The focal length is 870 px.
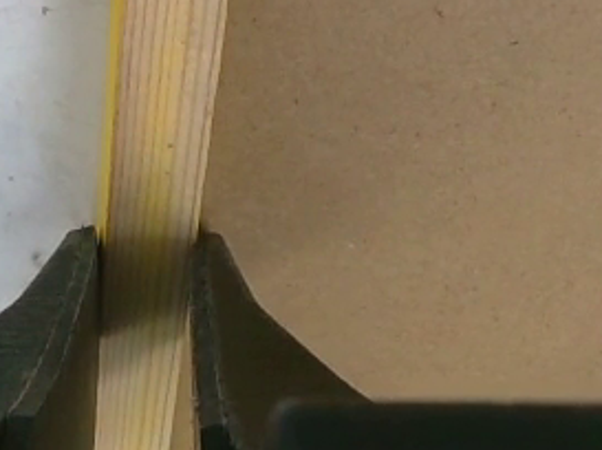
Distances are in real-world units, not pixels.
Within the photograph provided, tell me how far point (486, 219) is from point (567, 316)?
3.3cm

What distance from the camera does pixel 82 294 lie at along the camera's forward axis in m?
0.111

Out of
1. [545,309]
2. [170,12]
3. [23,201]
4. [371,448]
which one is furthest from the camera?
[545,309]

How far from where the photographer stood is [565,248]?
0.557ft

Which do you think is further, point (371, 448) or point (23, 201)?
point (23, 201)

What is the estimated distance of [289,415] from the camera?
36 millimetres

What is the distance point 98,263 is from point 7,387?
0.052 meters

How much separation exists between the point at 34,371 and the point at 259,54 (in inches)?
2.58

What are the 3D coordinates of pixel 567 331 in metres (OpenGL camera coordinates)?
(0.052, -0.021, -0.183)

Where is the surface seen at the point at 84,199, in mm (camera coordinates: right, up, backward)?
(-39, 4, -152)

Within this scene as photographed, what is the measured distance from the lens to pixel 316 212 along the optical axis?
15.2 cm

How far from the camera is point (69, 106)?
141 millimetres

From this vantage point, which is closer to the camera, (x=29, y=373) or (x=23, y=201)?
(x=29, y=373)

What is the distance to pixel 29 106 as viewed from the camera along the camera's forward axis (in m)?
0.139

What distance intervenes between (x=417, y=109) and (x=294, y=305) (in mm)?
44

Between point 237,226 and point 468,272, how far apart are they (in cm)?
4.6

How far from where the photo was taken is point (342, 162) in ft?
0.483

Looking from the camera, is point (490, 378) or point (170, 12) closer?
point (170, 12)

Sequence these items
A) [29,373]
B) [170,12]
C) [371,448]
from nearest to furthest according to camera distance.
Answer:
1. [371,448]
2. [29,373]
3. [170,12]

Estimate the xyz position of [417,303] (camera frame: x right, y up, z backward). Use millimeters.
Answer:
(22, -14, -170)

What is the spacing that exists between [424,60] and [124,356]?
7.1 cm

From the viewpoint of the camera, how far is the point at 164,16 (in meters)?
0.117

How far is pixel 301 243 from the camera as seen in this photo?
0.511 feet
